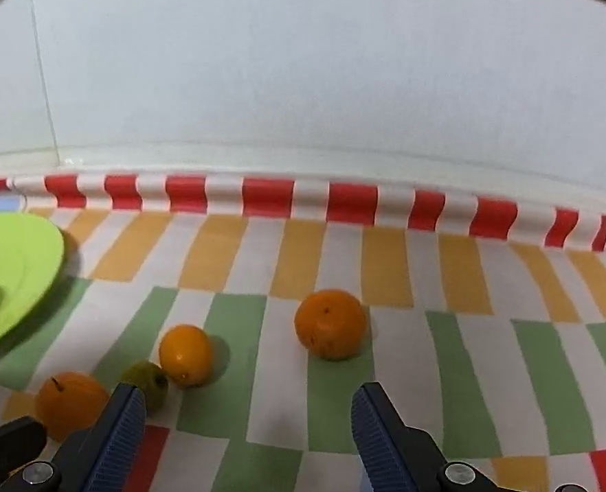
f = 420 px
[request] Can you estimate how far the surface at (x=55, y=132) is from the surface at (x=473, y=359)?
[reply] ~42.9 cm
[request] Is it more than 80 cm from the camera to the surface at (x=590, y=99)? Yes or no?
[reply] No.
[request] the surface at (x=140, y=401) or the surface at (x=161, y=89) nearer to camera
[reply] Going with the surface at (x=140, y=401).
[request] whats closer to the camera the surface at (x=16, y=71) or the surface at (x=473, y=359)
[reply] The surface at (x=473, y=359), by the look of it.
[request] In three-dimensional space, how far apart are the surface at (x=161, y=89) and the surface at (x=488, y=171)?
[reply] 30.8 cm
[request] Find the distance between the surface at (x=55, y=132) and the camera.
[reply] It's roughly 37.3 cm from the lens.
